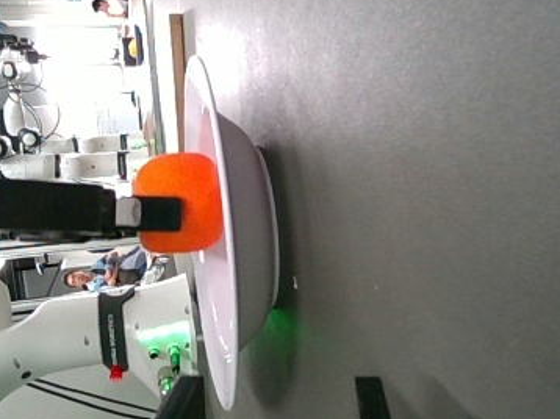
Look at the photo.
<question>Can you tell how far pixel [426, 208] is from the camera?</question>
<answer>16.2 centimeters.</answer>
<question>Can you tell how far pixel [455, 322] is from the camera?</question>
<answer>15.2 centimeters.</answer>
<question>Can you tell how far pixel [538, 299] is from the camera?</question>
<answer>11.8 centimeters.</answer>
